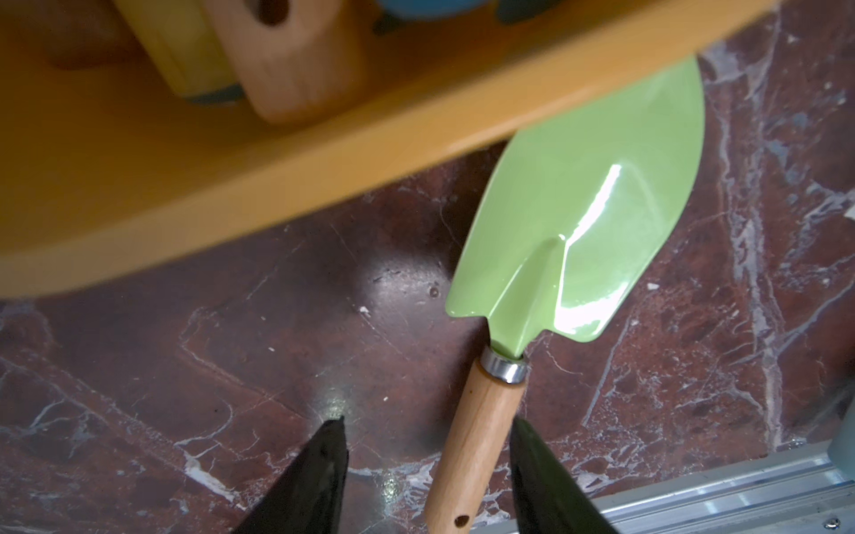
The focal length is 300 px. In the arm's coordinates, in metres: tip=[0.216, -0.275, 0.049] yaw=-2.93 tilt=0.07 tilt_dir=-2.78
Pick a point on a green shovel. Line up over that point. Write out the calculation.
Green shovel: at (583, 199)
Going straight down, the gripper lands at: (419, 345)
Gap right in the image ≈ 0.055 m
Gap up in the image ≈ 0.061 m
Image right, in the arm's axes = (cos(yaw), sin(yaw)) = (cos(-2.93), sin(-2.93)) = (-0.978, -0.210)
Image up, in the arm's axes = (-sin(yaw), cos(yaw)) = (0.210, -0.978)
Move = gap right × image right + gap up × image up = 0.055 × (-0.978, -0.210) + 0.061 × (0.210, -0.978) = (-0.041, -0.071) m
Goal = tip + move = (0.216, -0.275) + (-0.041, -0.071) = (0.175, -0.346) m
Length of the move = √((-0.041)² + (-0.071)²) = 0.082 m
Lined up before the move (within 0.02 m)? 0.082 ≥ 0.02, so no
